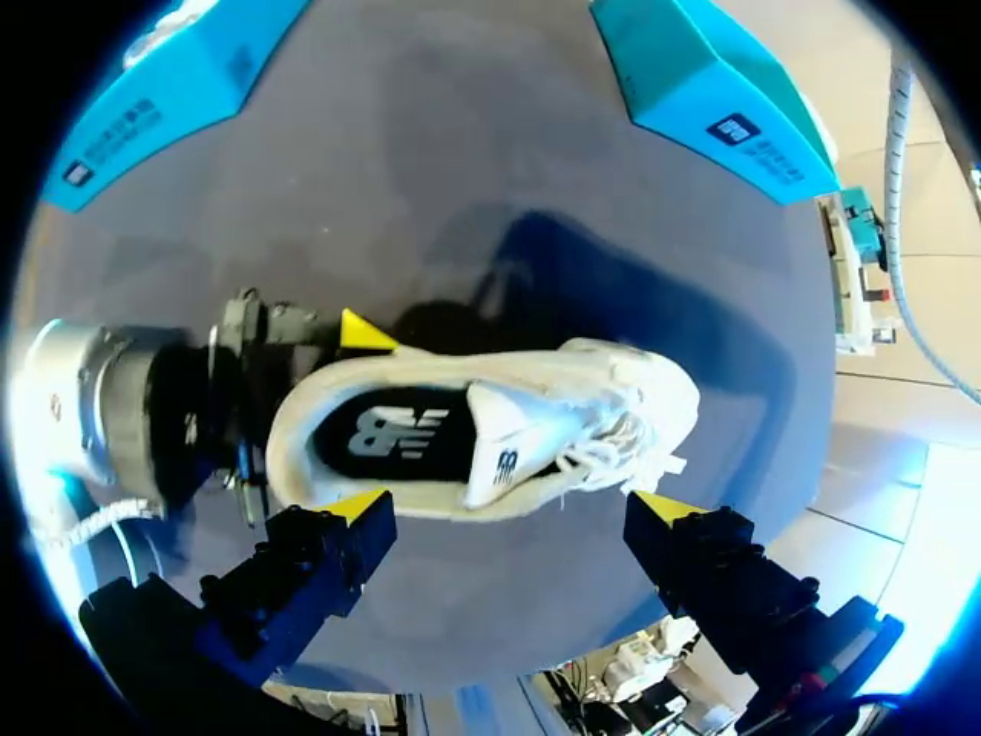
| the insole distance from viewpoint | 18.1 cm |
| the white shoe width estimate | 7.4 cm |
| the white shoe camera range | 18.7 cm |
